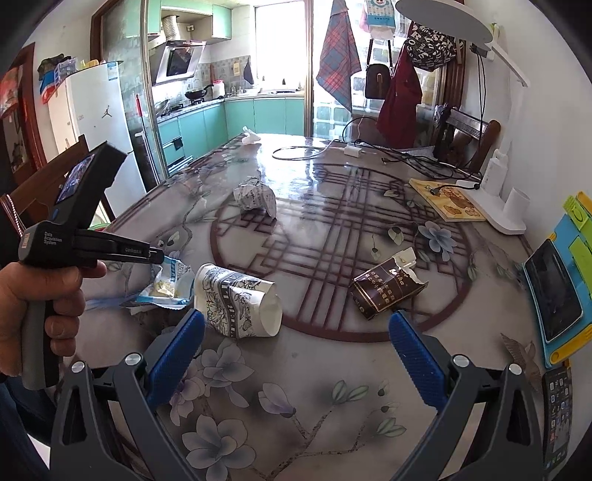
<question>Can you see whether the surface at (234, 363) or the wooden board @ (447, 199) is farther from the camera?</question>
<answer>The wooden board @ (447, 199).</answer>
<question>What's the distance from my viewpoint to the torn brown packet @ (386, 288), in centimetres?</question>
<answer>21.4 centimetres.</answer>
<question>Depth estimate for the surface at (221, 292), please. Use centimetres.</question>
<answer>19.7 centimetres.</answer>
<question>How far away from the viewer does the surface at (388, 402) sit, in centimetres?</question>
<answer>15.4 centimetres.</answer>
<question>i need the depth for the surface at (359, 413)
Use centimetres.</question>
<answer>15.0 centimetres.</answer>
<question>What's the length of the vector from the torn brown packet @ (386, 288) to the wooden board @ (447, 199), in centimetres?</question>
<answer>32.8 centimetres.</answer>
